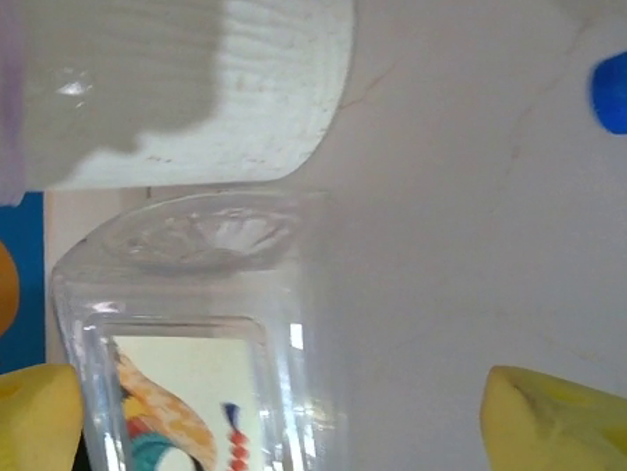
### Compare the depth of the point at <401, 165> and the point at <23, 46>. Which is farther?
The point at <401, 165>.

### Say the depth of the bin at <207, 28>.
30.2cm.

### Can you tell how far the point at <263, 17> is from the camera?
32.3cm.

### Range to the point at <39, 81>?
26.0cm.

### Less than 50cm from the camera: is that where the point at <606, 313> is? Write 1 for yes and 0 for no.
1

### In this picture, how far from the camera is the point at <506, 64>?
27.7cm.

